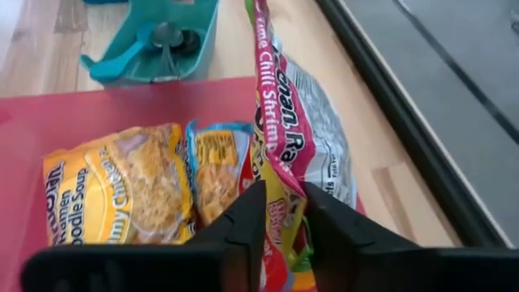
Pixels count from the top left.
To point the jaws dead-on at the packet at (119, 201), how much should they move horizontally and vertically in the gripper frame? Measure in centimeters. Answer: 10.7 cm left; 4.2 cm down.
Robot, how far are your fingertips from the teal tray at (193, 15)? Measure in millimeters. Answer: 296 mm.
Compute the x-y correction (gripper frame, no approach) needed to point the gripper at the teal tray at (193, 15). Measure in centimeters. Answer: 9.3 cm left; 9.4 cm up.
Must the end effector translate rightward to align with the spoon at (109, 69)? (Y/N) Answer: N.
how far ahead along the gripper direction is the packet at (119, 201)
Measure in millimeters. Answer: 59 mm.
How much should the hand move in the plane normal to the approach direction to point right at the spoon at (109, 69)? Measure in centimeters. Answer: 12.9 cm left; 4.1 cm up.
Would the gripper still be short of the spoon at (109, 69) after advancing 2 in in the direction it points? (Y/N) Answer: Y.
